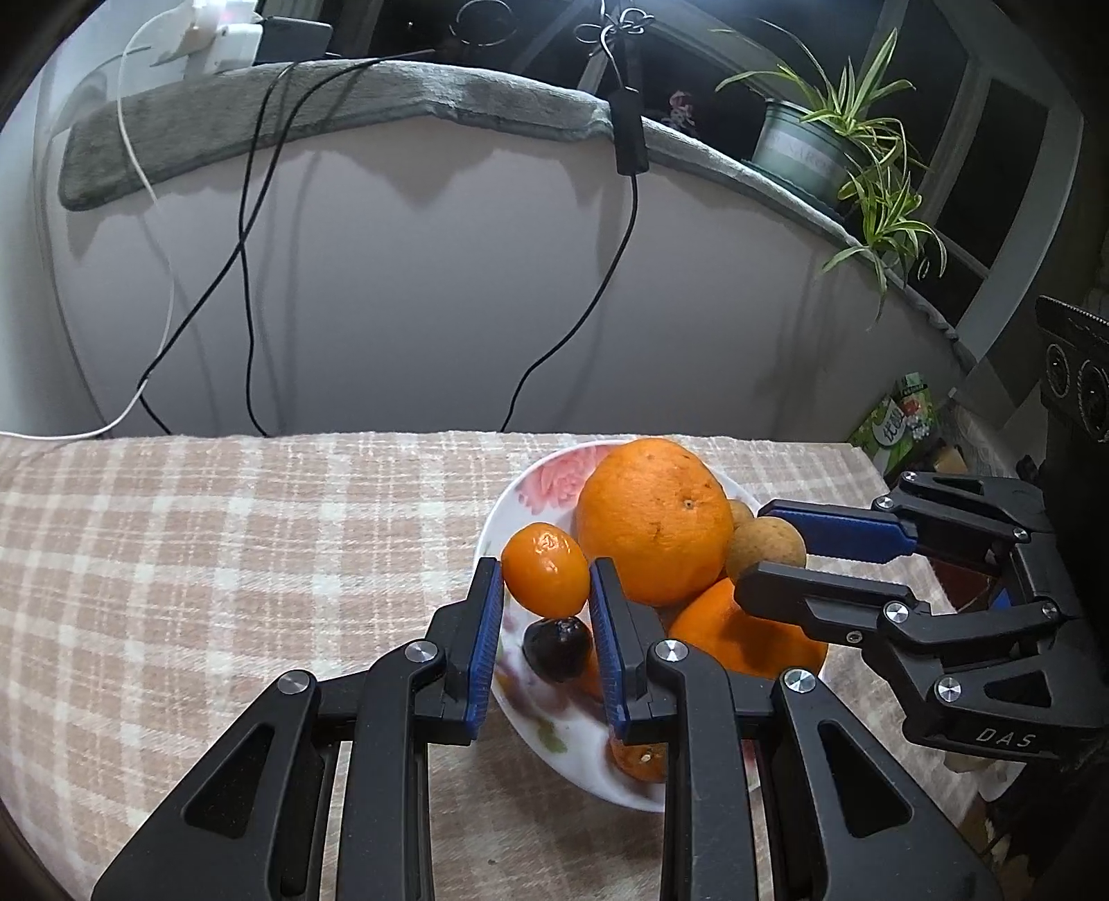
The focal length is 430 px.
**Question:** What's the small orange at (545,567)'s width (mm)? Roughly is fine.
**Answer:** Approximately 28 mm.

**Question:** depth from camera for the small dark fruit at (556,646)
(Unit: mm) Roughly is fine.
**Answer:** Approximately 133 mm.

